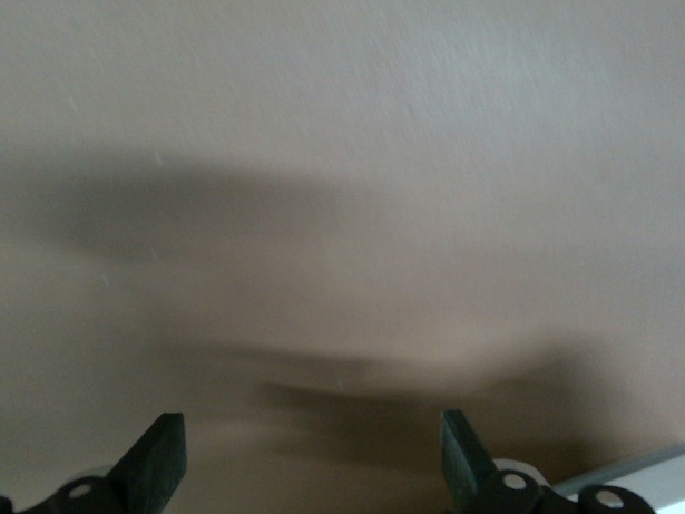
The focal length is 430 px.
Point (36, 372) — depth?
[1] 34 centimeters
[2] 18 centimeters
[2] 18 centimeters
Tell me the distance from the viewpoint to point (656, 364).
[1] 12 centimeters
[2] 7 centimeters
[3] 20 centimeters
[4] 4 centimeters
[3] 20 centimeters
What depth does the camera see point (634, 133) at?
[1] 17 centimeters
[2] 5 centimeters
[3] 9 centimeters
[1] 17 centimeters
